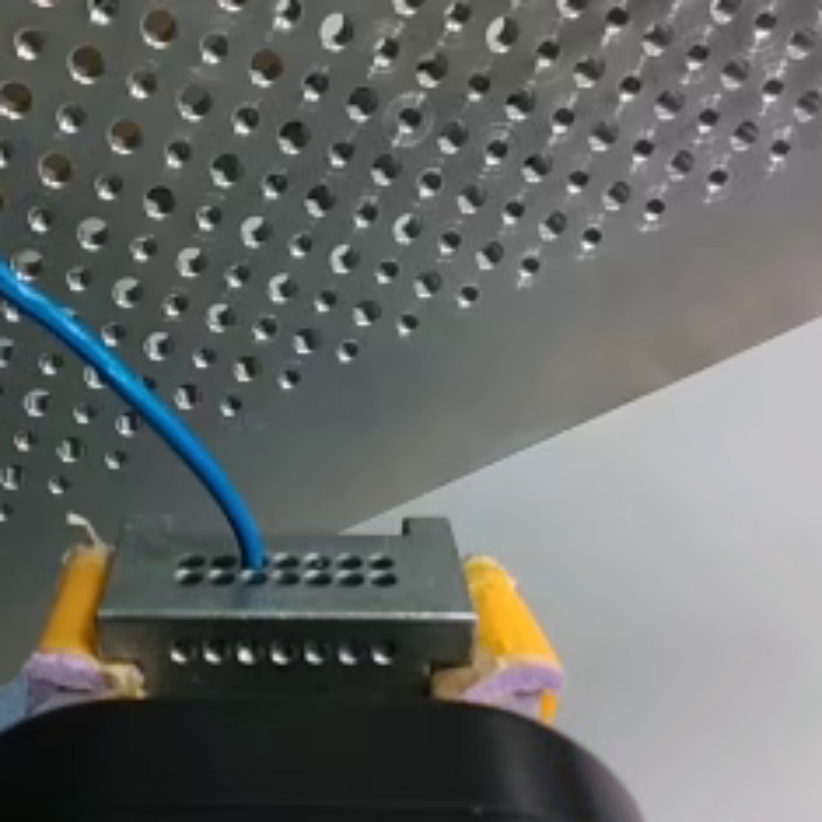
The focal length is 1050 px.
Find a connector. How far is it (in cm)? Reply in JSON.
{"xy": [281, 589], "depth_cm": 11.6}
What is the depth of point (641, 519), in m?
0.395
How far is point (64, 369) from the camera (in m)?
0.308
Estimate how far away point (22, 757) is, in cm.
8.2
